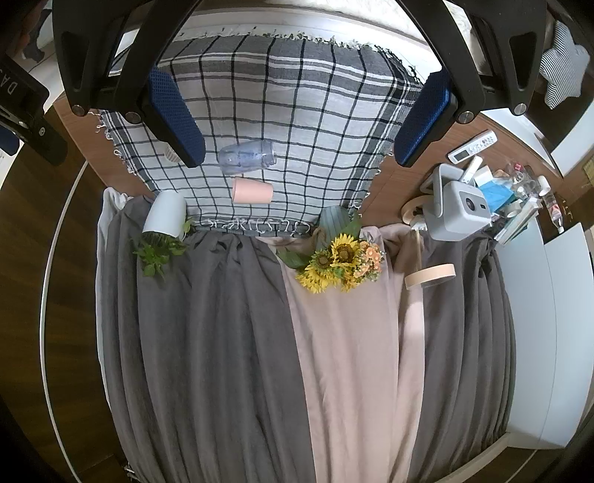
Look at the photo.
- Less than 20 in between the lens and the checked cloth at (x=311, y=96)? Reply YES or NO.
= YES
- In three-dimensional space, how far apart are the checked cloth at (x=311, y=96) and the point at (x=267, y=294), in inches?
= 23.8
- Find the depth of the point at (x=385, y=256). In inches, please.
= 32.6
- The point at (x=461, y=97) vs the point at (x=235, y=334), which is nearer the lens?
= point at (x=461, y=97)
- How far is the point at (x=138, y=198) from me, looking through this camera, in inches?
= 25.2
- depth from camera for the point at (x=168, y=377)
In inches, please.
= 20.1
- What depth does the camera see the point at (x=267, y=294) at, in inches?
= 29.0
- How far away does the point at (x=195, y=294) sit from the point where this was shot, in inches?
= 25.7
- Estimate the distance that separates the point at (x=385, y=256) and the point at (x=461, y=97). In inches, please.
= 32.8
